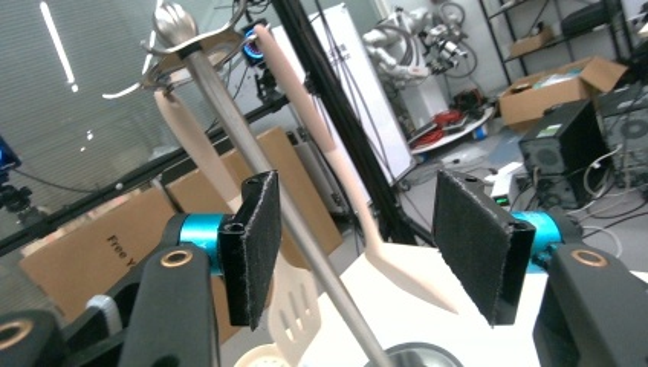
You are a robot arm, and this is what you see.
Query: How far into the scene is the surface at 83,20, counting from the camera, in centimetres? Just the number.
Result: 224.1
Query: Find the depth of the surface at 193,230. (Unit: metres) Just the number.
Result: 0.078
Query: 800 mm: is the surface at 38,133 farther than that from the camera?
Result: yes
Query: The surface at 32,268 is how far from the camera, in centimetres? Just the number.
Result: 142.0
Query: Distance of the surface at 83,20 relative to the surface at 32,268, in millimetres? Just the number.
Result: 1729
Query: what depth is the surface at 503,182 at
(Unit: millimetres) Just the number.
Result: 1674
